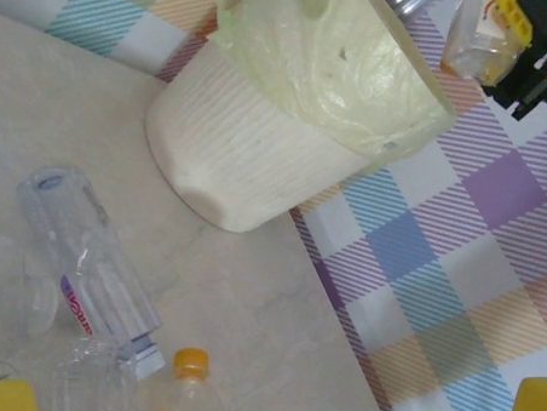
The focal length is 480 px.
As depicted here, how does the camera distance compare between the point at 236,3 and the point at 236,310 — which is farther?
the point at 236,310

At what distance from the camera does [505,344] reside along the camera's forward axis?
671 millimetres

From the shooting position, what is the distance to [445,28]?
0.75 metres

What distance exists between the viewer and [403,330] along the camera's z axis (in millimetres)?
751

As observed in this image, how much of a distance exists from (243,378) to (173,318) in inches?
4.05

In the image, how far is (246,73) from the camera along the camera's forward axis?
0.48m

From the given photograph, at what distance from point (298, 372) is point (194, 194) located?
0.25 meters

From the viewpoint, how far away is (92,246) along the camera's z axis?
1.203 ft

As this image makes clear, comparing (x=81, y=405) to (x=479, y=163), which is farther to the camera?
(x=479, y=163)

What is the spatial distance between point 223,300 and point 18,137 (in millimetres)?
265

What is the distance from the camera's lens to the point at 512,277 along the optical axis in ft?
2.21

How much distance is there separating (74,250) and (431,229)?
1.811 feet

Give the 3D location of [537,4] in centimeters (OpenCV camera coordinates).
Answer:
(20.7, -15.7, 37.6)

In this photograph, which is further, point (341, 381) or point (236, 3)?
point (341, 381)

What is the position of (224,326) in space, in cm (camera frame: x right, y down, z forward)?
(-5.3, 13.2, 51.3)

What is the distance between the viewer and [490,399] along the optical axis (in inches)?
26.56

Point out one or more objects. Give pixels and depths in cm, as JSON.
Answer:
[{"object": "bin", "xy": [241, 150], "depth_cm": 51.8}]

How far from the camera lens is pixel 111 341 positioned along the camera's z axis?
1.138ft
